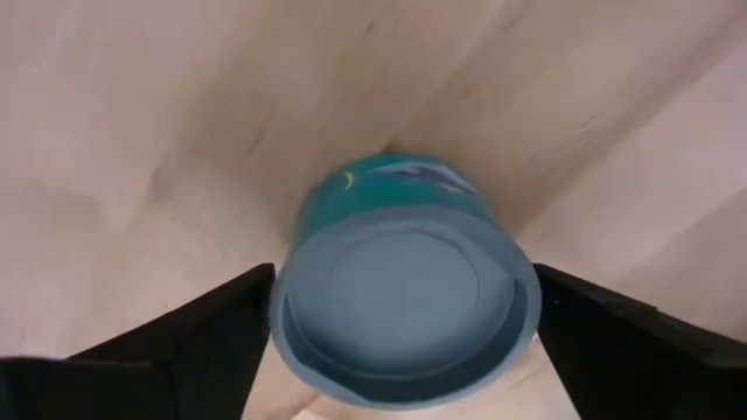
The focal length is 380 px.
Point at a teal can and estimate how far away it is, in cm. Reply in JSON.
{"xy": [405, 303], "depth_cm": 9.6}
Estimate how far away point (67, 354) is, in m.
0.136
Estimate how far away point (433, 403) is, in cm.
10.2
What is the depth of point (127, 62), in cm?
8.8
